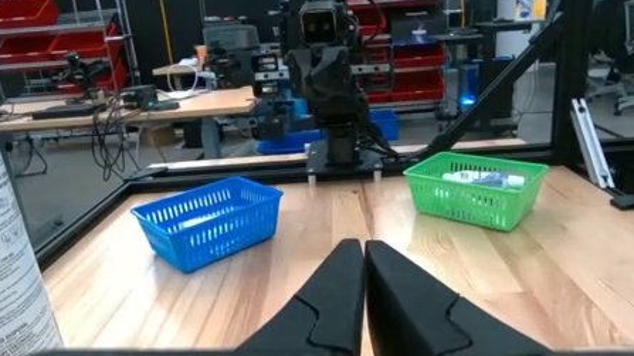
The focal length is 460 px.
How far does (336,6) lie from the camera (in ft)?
1.88

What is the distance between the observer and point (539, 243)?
19.88 inches

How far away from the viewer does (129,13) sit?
4.03 meters

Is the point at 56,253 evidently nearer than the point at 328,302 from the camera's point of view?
No

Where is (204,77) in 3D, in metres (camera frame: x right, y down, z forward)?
(-0.695, -0.625, 2.868)

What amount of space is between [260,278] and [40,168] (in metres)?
4.66

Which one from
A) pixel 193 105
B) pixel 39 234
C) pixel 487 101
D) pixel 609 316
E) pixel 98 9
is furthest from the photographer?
pixel 98 9

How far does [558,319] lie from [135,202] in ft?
2.04

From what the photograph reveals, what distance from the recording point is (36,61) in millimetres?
3773

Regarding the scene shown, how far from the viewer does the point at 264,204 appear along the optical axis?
1.804ft

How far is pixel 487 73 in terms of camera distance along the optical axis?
392.6 centimetres

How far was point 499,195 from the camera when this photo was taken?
0.52 meters

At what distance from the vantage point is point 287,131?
2.47 m

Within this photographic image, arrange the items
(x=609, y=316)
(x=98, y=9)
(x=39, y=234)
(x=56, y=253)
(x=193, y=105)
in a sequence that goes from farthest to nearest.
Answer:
(x=98, y=9), (x=39, y=234), (x=193, y=105), (x=56, y=253), (x=609, y=316)

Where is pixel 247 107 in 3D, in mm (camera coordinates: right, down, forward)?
(-302, -308, 2009)

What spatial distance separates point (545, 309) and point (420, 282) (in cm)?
37.2

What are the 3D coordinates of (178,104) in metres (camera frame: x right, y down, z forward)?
(-0.651, -0.345, 2.165)

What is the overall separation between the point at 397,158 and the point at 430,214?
203mm

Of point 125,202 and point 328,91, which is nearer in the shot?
point 328,91

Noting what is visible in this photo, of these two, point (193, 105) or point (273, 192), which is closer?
point (273, 192)

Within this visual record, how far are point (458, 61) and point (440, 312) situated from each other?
442.3 cm

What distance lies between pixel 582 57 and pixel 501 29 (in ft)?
11.36

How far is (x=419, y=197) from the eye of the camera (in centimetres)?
59.5
